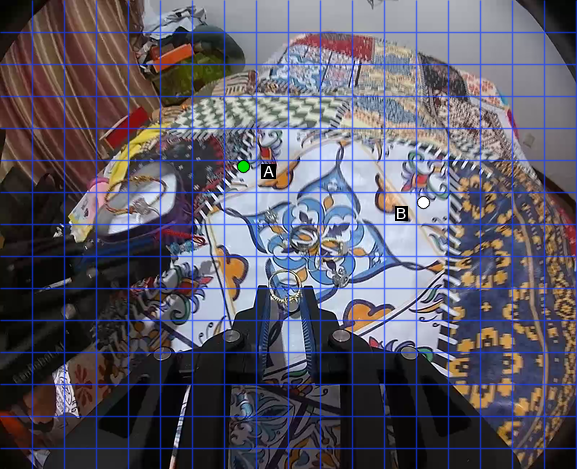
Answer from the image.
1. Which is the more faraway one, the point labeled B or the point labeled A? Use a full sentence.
Ranking the point labeled B and the point labeled A by depth, the farther comes out as the point labeled A.
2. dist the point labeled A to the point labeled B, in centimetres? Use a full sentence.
distance from the point labeled A to the point labeled B is roughly 16.6 cm
